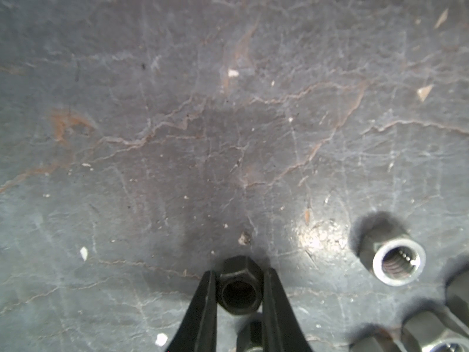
For horizontal centring in the image, the silver nut at (433, 333) has to move to the left.
Horizontal move in the image needed to bring the black nut at (241, 276) to the silver nut at (433, 333): right.
Sliding the black nut at (241, 276) over to the silver nut at (433, 333) would move it in the image in this vertical direction: down.
